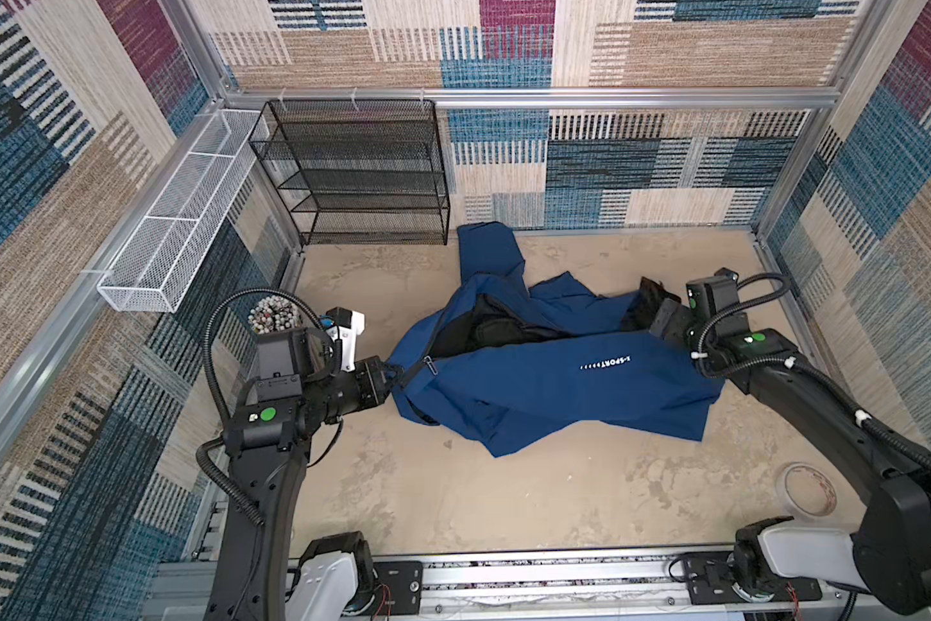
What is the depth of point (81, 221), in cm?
64.8
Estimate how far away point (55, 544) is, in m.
0.605
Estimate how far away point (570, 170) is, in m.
1.132
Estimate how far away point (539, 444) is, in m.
0.893
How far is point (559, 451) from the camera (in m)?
0.886
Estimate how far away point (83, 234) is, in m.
0.650
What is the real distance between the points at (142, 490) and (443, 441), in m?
0.466
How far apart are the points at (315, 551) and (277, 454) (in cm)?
25.3
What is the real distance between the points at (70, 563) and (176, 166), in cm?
57.4
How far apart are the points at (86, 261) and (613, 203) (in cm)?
100.8
